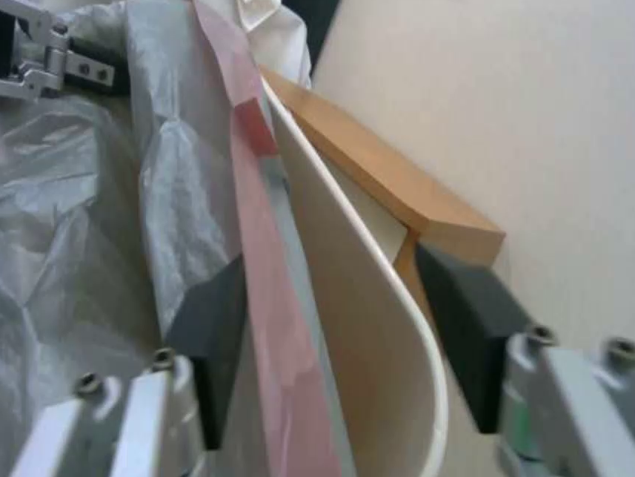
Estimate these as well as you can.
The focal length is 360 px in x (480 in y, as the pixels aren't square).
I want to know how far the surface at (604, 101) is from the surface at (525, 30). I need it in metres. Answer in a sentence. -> The surface at (604, 101) and the surface at (525, 30) sit about 0.137 m from each other.
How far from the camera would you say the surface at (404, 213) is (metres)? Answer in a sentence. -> The surface at (404, 213) appears at a camera distance of 0.322 m.
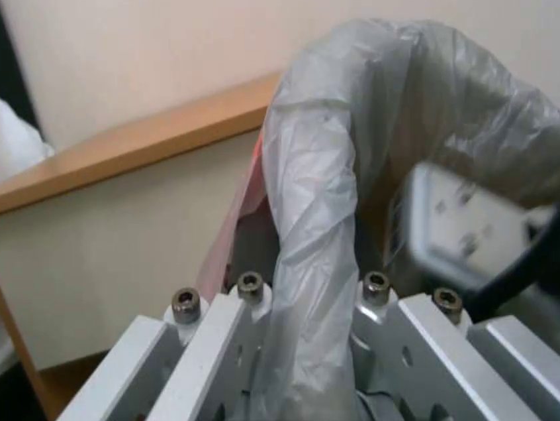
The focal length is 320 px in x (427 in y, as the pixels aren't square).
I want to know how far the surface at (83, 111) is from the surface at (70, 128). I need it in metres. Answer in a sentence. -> The surface at (83, 111) and the surface at (70, 128) sit about 0.039 m from each other.
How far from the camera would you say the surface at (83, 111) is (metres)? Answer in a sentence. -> The surface at (83, 111) appears at a camera distance of 0.597 m.
